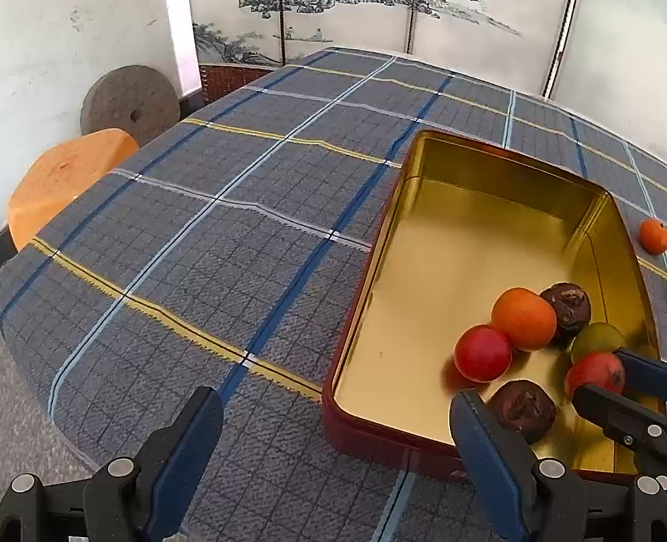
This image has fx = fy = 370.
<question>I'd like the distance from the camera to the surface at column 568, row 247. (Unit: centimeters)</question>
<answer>Estimated at 25.9 cm.</answer>
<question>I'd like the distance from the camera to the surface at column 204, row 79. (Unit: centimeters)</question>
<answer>Estimated at 150.4 cm.</answer>
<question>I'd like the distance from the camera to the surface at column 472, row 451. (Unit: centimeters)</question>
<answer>Estimated at 8.7 cm.</answer>
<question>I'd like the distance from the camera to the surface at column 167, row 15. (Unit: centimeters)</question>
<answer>Estimated at 123.9 cm.</answer>
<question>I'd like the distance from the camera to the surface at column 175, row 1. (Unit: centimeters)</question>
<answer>Estimated at 120.2 cm.</answer>
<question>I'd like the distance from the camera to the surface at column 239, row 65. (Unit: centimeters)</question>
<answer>Estimated at 137.0 cm.</answer>
